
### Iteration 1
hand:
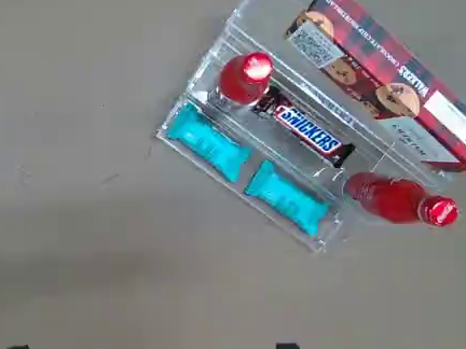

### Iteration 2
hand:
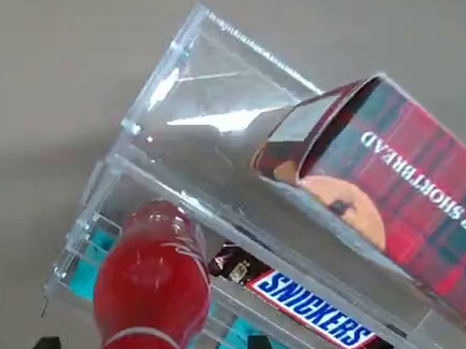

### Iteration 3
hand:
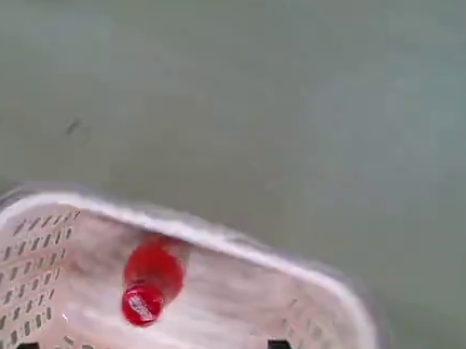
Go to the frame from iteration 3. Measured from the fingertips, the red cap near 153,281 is 8 inches away.
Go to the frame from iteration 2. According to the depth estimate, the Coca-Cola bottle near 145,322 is 5 inches from the camera.
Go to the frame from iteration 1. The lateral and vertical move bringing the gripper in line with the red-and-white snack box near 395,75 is 8 inches to the right and 6 inches up.
